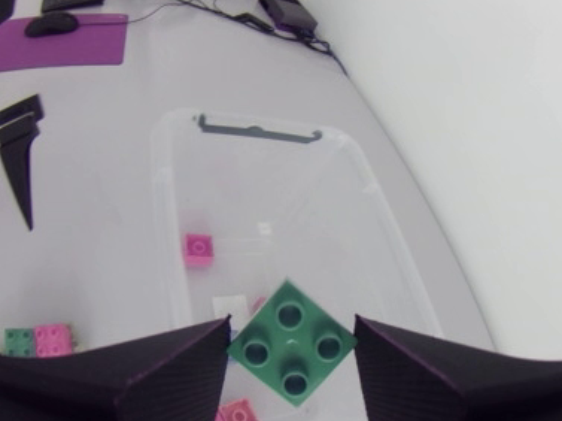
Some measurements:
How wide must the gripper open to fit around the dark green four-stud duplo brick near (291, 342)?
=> Approx. 3.5 cm
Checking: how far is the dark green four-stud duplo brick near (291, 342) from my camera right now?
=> Approx. 12.1 cm
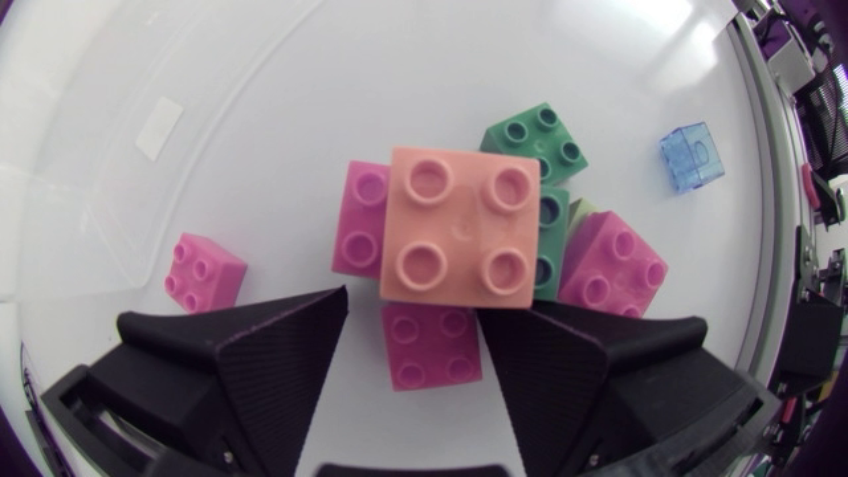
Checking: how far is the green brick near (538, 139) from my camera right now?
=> Approx. 10.4 cm
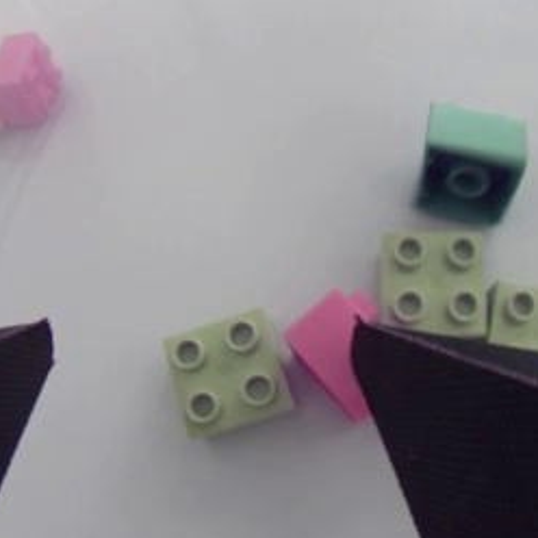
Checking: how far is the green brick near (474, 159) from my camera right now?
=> Approx. 12.4 cm
